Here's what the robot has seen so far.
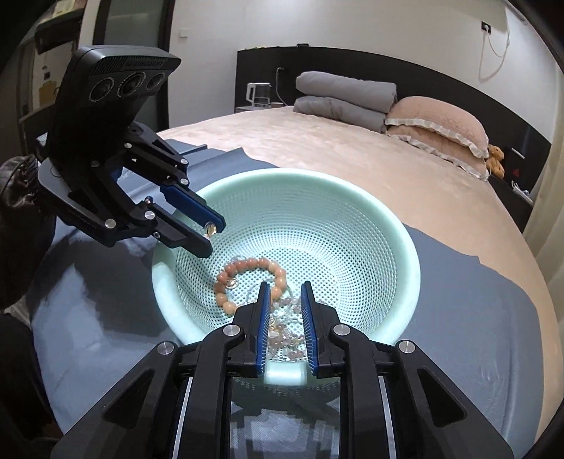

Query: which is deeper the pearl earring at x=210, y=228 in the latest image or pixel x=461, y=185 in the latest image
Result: Pixel x=461, y=185 in the latest image
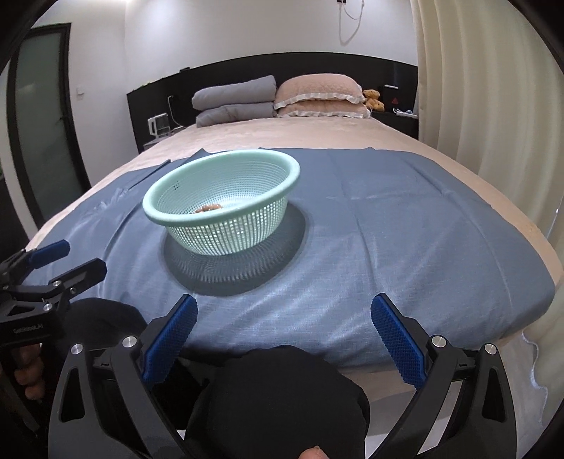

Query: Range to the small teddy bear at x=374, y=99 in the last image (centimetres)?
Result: 145.8 centimetres
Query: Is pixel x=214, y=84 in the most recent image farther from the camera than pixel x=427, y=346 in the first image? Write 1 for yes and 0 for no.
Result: 1
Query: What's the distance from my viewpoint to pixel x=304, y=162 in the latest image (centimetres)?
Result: 48.5 centimetres
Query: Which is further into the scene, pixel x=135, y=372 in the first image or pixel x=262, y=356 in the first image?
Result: Pixel x=262, y=356 in the first image
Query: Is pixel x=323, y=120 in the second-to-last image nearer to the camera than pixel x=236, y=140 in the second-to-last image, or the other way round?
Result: Pixel x=236, y=140 in the second-to-last image
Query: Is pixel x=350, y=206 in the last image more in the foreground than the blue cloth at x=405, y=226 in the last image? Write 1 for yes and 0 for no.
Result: 0
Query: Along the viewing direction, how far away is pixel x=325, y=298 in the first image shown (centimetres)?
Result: 20.0 centimetres
